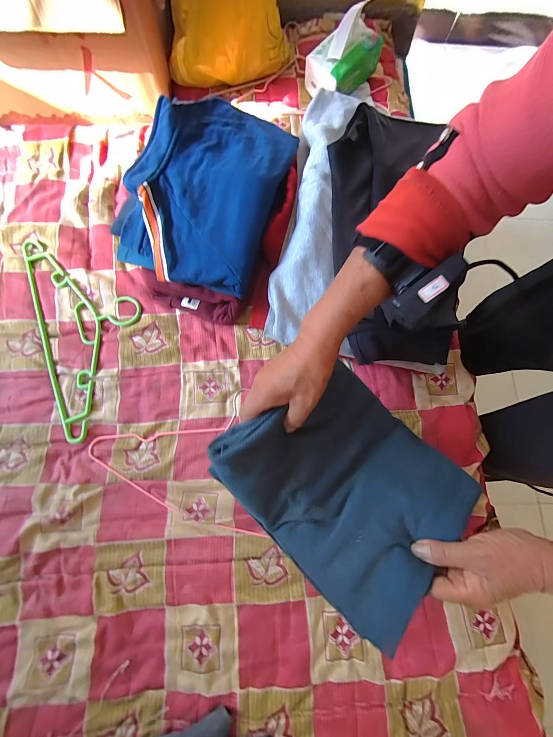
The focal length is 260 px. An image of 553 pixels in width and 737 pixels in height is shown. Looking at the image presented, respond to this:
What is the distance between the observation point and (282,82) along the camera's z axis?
0.624 metres

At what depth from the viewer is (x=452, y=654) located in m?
0.367

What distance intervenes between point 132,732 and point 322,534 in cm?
38.6

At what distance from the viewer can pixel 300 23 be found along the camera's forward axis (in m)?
0.625

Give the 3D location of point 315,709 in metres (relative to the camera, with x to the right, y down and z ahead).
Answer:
(0.053, 0.465, 0.360)

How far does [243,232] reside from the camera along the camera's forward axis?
0.405 meters

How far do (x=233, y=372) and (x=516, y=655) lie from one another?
0.592 m

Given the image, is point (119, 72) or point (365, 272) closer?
point (365, 272)

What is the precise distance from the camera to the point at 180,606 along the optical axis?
38.4 centimetres

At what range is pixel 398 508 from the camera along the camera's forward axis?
298 millimetres

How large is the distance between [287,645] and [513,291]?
0.620m

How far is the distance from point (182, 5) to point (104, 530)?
94.2cm

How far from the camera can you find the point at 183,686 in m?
0.363

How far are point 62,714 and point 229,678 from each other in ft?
0.719

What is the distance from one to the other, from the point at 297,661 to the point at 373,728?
12.3 centimetres

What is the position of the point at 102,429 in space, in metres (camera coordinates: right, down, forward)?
(-0.290, 0.101, 0.440)

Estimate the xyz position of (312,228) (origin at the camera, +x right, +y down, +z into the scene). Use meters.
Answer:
(0.057, -0.223, 0.421)

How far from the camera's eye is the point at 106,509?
1.344 ft

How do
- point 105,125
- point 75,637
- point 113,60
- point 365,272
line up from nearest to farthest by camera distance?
point 365,272 < point 75,637 < point 113,60 < point 105,125

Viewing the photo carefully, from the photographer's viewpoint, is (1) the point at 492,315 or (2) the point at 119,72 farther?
(2) the point at 119,72

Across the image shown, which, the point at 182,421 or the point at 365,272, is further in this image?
the point at 182,421

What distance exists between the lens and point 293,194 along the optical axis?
1.511 ft

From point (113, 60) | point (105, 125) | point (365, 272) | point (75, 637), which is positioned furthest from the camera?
point (105, 125)
